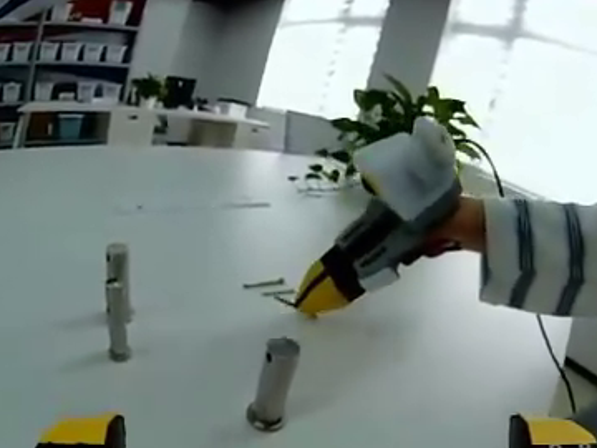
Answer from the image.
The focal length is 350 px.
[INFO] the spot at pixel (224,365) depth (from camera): 25 cm
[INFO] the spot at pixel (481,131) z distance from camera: 229 cm
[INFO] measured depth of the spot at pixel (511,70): 206 cm
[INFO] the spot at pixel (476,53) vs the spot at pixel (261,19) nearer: the spot at pixel (476,53)
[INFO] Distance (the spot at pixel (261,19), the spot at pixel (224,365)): 519 cm
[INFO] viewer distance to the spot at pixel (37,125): 368 cm
